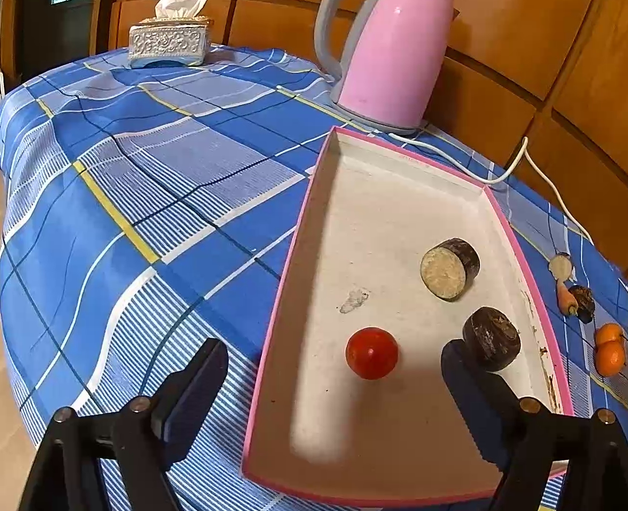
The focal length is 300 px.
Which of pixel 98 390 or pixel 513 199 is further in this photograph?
pixel 513 199

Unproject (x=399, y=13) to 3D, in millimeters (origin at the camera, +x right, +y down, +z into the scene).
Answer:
(101, -304, 276)

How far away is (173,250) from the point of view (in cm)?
17.2

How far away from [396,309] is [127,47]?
2.848ft

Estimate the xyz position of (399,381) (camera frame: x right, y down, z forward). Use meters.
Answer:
(0.045, 0.067, 0.147)

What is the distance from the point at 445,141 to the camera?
446 mm

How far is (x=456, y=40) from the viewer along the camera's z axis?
39.6cm

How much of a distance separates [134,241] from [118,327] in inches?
2.18

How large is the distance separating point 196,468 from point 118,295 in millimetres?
104

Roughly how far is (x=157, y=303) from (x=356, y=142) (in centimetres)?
23.9

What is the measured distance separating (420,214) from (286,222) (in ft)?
0.42

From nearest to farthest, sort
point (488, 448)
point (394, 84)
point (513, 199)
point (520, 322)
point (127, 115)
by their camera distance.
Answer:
point (488, 448) < point (520, 322) < point (127, 115) < point (394, 84) < point (513, 199)

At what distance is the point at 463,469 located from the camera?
4.52 inches

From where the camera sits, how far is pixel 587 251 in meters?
0.35

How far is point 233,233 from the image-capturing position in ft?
0.63

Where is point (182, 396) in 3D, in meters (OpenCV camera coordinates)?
(-0.038, 0.040, 0.074)

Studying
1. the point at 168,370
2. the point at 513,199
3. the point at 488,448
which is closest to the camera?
the point at 488,448

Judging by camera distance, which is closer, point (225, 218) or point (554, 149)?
point (225, 218)

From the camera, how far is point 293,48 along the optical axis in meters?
0.58

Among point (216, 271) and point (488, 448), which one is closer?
point (488, 448)

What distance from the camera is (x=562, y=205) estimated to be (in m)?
0.40

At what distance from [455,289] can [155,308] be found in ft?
0.60

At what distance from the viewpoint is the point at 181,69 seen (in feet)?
1.49
